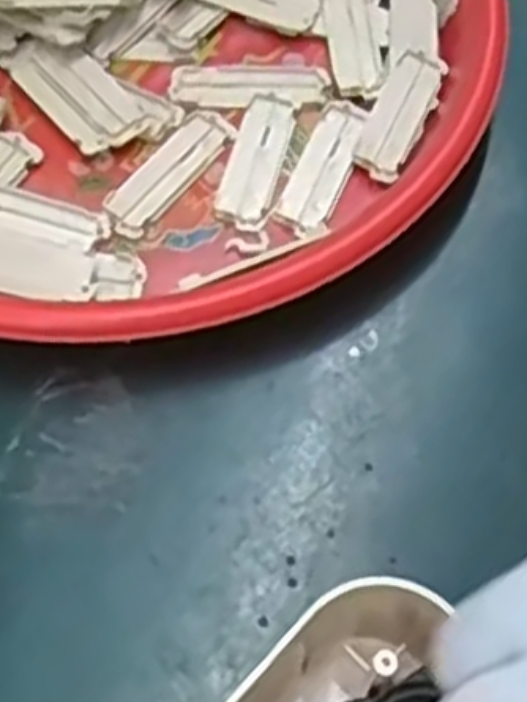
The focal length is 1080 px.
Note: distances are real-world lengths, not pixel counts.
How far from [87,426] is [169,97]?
0.131m

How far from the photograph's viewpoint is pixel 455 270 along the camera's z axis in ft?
1.254

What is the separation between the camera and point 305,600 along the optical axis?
0.329 meters

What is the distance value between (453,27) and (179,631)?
0.802ft

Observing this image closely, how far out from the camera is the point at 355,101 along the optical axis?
399 millimetres

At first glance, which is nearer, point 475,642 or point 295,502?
point 475,642

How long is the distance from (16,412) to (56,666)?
7.9 cm

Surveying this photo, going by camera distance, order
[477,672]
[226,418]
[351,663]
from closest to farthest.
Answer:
[477,672] < [351,663] < [226,418]

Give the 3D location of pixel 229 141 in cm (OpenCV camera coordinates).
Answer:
(-1.3, -7.8, 39.3)

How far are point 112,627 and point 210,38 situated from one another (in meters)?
0.221

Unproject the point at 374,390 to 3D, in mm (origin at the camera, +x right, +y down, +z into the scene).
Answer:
(37, 12, 361)

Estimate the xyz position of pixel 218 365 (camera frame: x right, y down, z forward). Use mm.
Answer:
(-15, 4, 362)

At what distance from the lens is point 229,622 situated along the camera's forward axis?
326mm

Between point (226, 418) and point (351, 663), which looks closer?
point (351, 663)

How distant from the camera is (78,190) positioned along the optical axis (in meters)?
0.382

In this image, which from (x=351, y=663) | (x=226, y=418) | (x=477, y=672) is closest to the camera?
(x=477, y=672)

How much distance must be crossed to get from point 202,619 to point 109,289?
0.111 meters

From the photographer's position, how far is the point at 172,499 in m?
0.342

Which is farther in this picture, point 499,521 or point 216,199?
point 216,199

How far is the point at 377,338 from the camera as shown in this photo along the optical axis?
1.206 feet

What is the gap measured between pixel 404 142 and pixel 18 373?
0.524 feet

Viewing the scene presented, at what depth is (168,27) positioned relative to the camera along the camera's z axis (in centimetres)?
41.2

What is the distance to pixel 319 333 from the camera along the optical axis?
1.212ft
